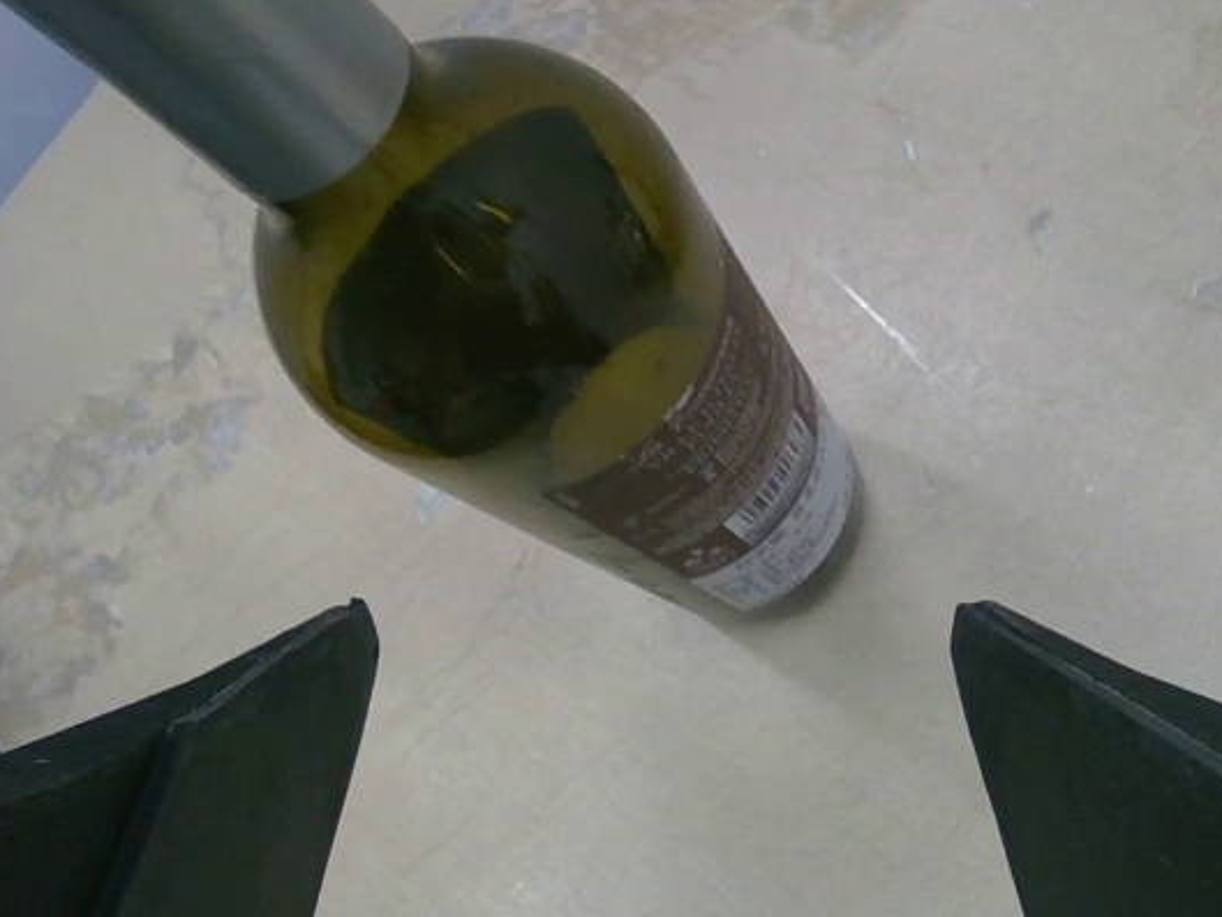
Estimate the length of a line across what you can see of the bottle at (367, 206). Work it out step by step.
Actual span ~ 5.5 cm
Endpoints: (261, 301), (544, 49)
Span in pixels = sqrt((544 - 261)**2 + (301 - 49)**2) = 379 px
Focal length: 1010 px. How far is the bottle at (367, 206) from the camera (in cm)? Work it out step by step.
Distance = focal length * actual span / span in pixels = 1010 * 5.5 / 379 = 14.7 cm
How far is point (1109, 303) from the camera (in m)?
0.312
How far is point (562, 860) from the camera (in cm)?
30.5
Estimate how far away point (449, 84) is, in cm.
13.3
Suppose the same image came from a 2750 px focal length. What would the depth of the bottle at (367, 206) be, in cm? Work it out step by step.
Distance = focal length * actual span / span in pixels = 2750 * 5.5 / 379 = 39.9 cm
